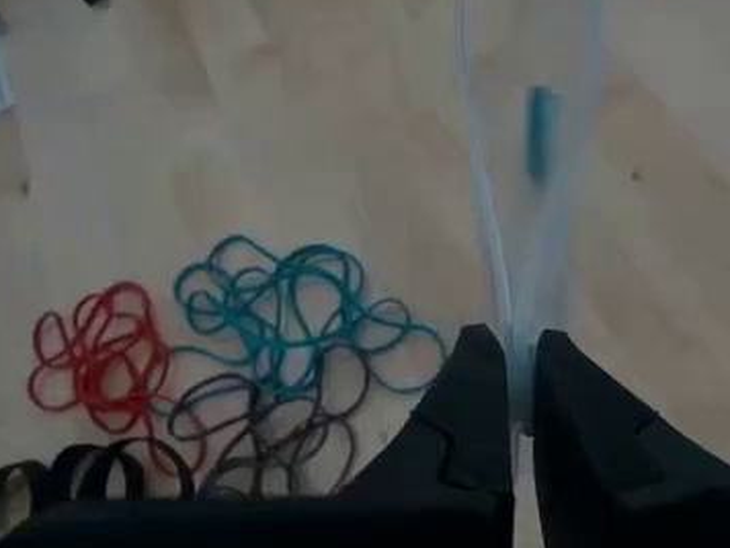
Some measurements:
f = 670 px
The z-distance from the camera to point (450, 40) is 38 centimeters.
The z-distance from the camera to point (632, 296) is 29 centimeters.
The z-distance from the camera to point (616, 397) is 8 centimeters.
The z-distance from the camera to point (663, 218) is 30 centimeters.
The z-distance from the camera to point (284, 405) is 33 centimeters.
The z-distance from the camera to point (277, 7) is 44 centimeters.
